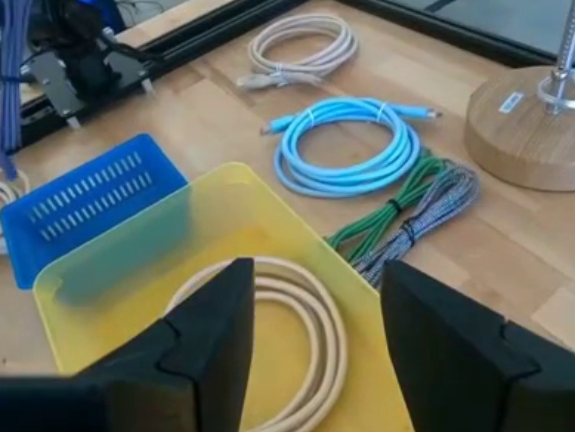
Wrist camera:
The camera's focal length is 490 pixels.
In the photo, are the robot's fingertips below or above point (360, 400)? above
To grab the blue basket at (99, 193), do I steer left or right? left
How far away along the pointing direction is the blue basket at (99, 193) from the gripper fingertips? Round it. 14in
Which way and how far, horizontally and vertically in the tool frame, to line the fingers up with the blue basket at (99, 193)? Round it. 7in left / 4in down
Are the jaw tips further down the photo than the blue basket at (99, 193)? yes
